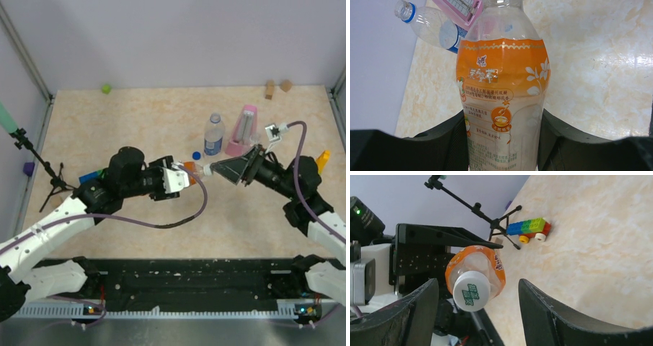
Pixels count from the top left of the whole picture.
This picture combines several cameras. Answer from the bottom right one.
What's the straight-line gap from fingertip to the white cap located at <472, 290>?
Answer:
1.1 cm
